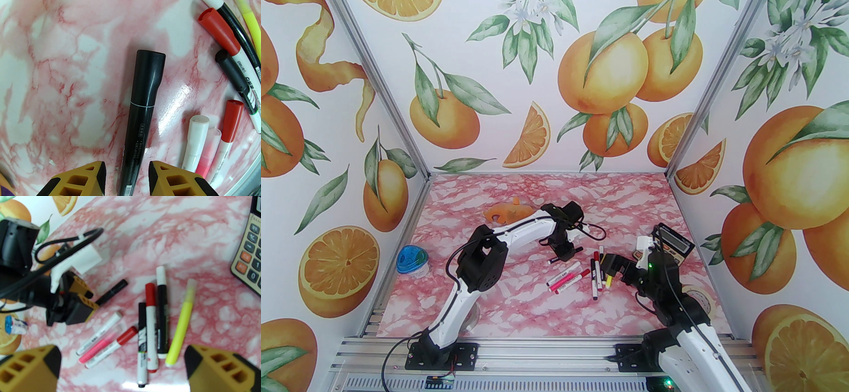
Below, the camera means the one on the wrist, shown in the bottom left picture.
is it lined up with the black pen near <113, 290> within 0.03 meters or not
No.
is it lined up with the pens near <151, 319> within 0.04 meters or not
No.
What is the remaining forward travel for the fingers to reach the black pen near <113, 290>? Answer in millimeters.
Approx. 183 millimeters.
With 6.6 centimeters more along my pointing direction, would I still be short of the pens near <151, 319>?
Yes.
